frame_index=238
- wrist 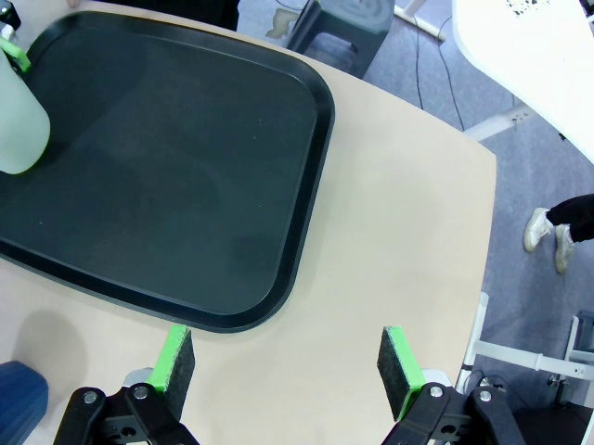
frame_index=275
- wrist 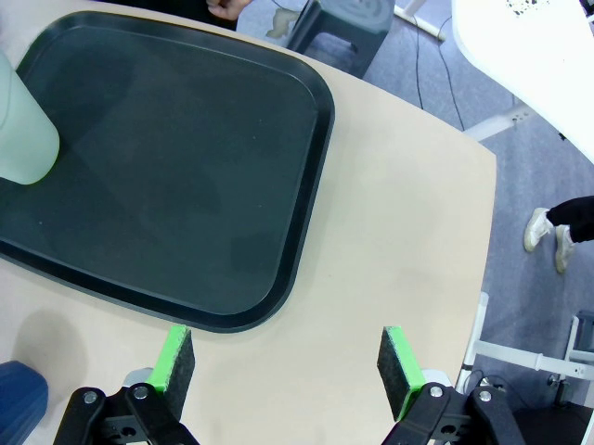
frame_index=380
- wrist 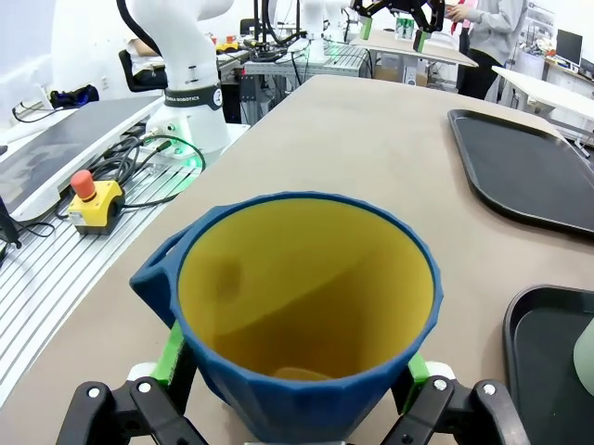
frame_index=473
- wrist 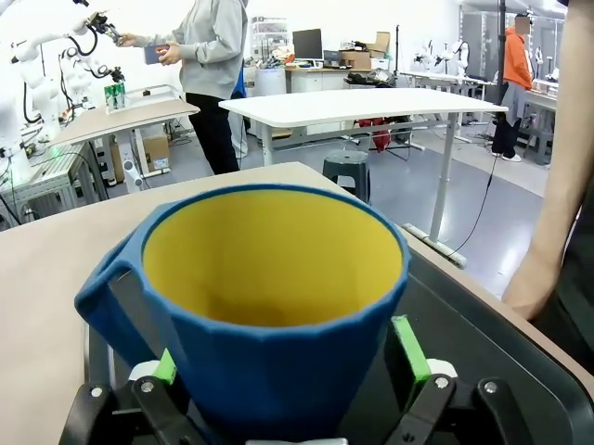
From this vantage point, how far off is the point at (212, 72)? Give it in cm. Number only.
139.5

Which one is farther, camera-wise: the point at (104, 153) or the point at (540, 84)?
point at (540, 84)

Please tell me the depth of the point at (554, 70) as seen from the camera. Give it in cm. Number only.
374.3

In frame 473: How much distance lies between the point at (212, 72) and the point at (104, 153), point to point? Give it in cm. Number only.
182.2

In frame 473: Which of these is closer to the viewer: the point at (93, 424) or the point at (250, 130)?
point at (93, 424)

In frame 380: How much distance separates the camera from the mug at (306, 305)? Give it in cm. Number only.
14.4

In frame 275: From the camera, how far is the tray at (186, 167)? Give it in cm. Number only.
27.9

